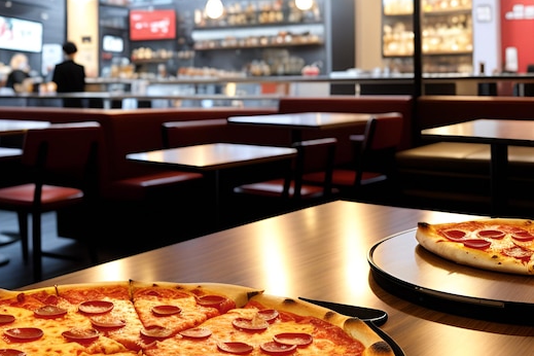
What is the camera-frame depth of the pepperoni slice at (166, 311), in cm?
77.7
